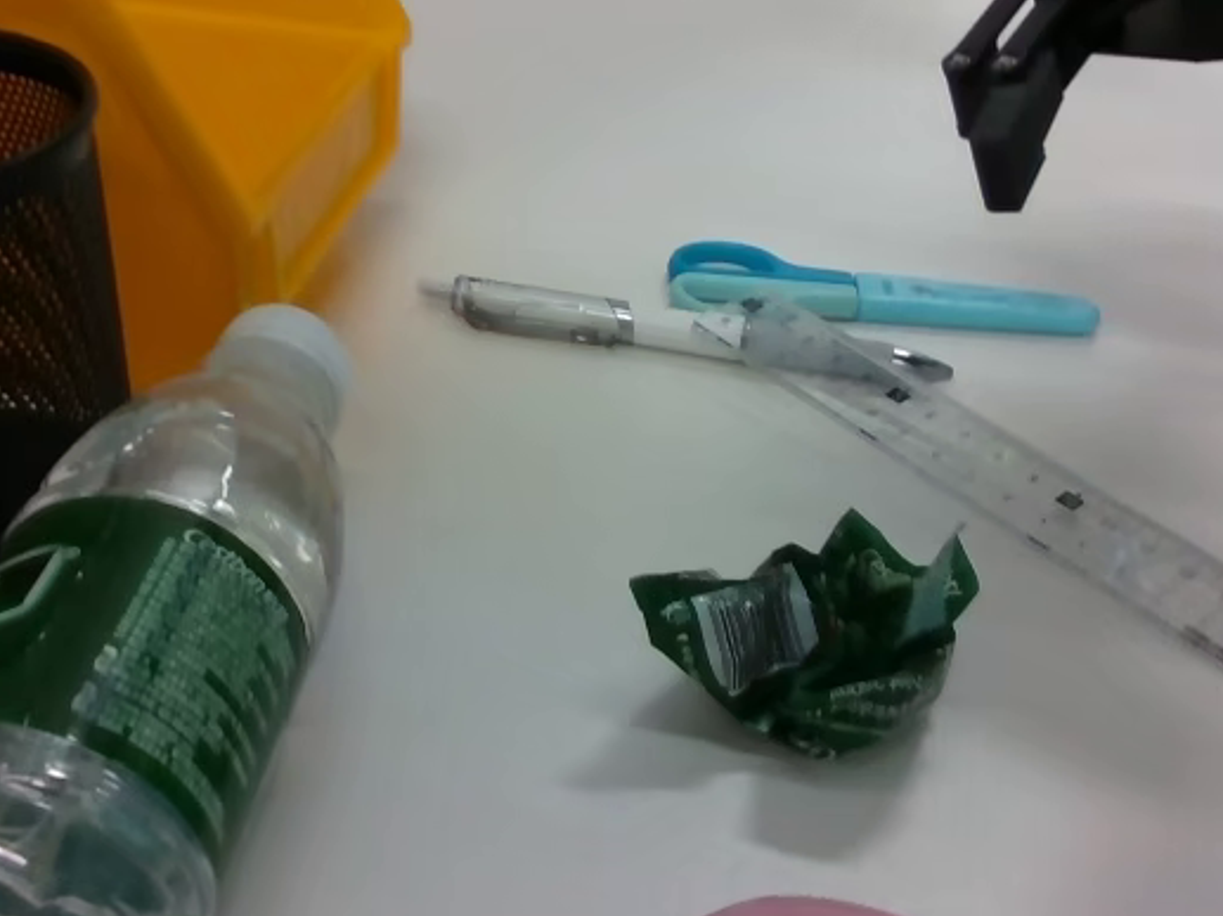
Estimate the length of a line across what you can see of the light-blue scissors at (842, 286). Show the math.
Physical size ≈ 12.3 cm
Opposite edges: (667, 272), (1098, 308)
Size in pixels = √((1098 − 667)² + (308 − 272)²) = 433 px
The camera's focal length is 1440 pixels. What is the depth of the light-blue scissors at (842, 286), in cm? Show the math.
Depth = focal length × physical size ÷ size in pixels = 1440 × 12.3 ÷ 433 = 40.9 cm
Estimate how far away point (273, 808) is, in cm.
27.0
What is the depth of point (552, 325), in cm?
40.8
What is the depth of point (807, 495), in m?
0.353
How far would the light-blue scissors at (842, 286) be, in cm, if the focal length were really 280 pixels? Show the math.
Depth = focal length × physical size ÷ size in pixels = 280 × 12.3 ÷ 433 = 8.0 cm
